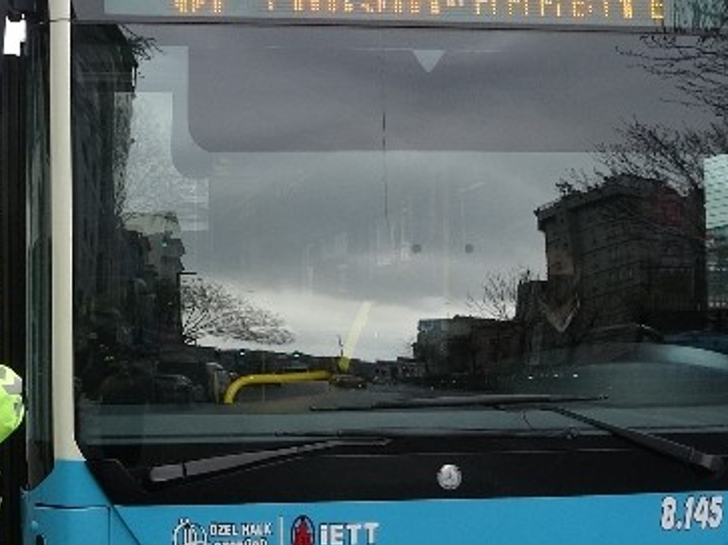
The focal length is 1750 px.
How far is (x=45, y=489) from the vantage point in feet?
16.2

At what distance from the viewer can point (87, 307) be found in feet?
16.3

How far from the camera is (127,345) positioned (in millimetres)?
4977

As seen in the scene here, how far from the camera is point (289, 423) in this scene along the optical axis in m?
4.99

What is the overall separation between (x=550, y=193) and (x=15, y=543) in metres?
2.00

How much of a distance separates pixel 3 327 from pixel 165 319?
80 cm

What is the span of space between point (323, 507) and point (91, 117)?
1.33m

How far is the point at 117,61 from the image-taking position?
5159mm

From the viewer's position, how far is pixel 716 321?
541 cm

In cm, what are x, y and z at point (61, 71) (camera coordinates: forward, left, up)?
(510, 89, 59)

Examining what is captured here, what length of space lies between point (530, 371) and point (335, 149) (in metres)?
0.88

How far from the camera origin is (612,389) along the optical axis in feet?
17.2

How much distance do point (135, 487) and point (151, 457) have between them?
10cm

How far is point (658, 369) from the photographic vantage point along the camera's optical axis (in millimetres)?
5302

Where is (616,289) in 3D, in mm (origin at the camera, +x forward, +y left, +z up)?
(5296, -758, -52)

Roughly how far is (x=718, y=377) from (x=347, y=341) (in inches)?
46.1

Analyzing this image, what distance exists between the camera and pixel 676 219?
5.43 metres

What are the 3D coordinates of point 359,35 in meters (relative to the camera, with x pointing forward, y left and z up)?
(5.32, 0.01, 0.72)
